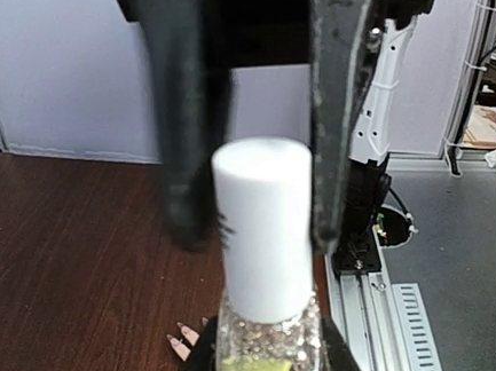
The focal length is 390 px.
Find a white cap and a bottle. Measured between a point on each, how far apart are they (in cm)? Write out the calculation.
White cap: at (261, 174), depth ≈ 5.5 cm
Bottle: at (269, 323), depth ≈ 6.3 cm
Difference across the image ≈ 2.8 cm
Depth difference = 6.3 - 5.5 = 0.8 cm
Total distance = √(difference across the image² + depth difference²) = √(2.8² + 0.8²) = 2.9 cm
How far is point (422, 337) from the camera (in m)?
0.41
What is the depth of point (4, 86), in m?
0.70
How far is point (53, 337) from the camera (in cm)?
38.9
